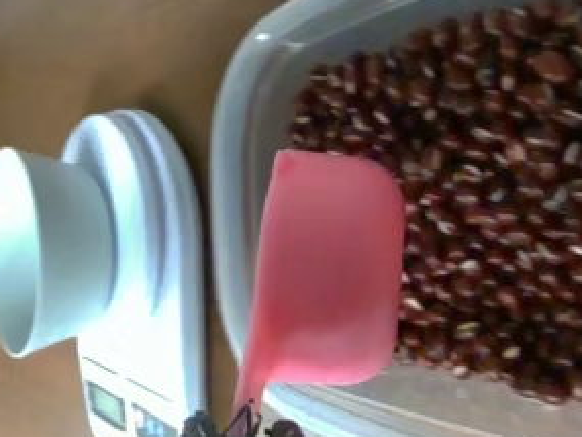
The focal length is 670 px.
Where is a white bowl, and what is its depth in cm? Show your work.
Pixel: (45, 223)
Edge pixels: (47, 158), (47, 346)
Span in the image = 346 − 158 = 188 px
Actual span ≈ 10.2 cm
Distance from the camera = focal length × actual span / span in the image = 670 × 10.2 / 188 = 36.4 cm
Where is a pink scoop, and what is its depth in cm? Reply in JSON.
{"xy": [323, 333], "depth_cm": 11.2}
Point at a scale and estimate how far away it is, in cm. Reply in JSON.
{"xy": [141, 352], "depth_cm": 38.3}
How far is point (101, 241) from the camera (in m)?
0.36
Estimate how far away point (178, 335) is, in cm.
35.1
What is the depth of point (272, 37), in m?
0.19
